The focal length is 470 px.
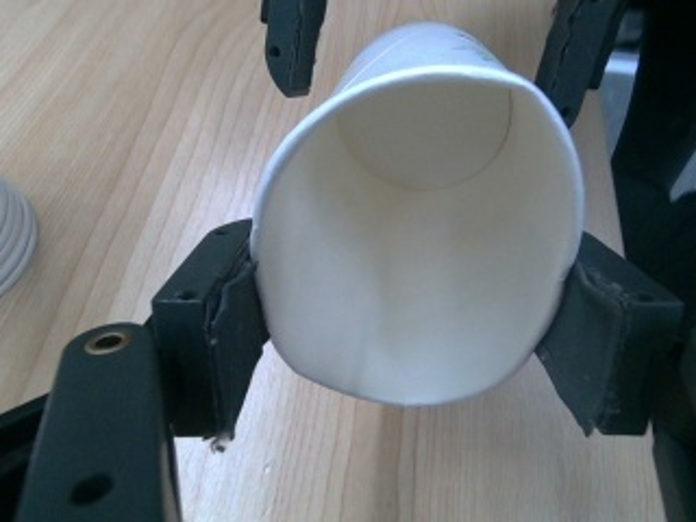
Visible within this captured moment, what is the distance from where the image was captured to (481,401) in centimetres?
17.1

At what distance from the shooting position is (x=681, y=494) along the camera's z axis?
0.063m

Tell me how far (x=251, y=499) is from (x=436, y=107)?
0.136 meters

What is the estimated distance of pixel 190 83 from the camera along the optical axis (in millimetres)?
253

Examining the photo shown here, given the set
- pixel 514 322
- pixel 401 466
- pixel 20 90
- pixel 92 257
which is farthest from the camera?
pixel 20 90

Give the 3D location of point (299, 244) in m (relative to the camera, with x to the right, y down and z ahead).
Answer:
(-0.010, -0.003, 0.099)

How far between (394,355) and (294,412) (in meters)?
0.083

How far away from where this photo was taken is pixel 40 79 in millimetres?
257

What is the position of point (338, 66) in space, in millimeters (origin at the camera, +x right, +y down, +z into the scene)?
(-5, -106, 258)

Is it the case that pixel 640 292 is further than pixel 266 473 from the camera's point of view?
No

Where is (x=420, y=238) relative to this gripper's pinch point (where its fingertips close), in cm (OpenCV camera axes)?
(0.4, -0.8, 0.8)

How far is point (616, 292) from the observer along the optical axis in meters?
0.073

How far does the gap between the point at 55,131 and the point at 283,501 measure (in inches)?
8.17

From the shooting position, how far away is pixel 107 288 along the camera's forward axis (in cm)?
19.7

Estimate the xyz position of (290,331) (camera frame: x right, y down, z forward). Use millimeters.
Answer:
(-11, 14, 94)

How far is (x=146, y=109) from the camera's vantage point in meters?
0.245

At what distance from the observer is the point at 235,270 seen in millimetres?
85

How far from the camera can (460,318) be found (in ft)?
0.335

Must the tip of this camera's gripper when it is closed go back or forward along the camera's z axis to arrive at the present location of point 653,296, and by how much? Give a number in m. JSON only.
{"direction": "back", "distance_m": 0.040}

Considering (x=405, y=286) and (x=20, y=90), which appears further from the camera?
(x=20, y=90)

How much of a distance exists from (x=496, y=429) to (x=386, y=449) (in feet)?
0.132

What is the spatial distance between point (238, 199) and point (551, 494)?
0.171 metres

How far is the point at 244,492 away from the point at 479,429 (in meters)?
0.084

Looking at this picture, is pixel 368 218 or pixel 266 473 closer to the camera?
pixel 368 218

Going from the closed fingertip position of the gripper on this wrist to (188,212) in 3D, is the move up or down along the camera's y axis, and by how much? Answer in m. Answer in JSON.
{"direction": "up", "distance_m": 0.024}

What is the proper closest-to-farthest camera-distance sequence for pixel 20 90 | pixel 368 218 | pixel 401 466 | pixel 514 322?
pixel 514 322 → pixel 368 218 → pixel 401 466 → pixel 20 90

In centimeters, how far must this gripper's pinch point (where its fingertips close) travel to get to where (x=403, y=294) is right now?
0.6
